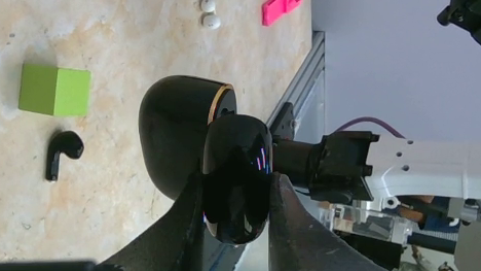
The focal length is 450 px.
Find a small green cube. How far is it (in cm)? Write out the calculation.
Pixel: (56, 87)
Edge pixels: (21, 87), (88, 94)
Apparent size = sqrt((88 - 21)**2 + (94 - 87)**2) = 67 px
Physical size ~ 3.4 cm
Distance from the camera = focal length * physical size / apparent size = 450 * 3.4 / 67 = 22.8 cm
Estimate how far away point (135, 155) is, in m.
0.34
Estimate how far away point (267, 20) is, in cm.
54.5
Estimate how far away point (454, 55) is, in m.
0.75
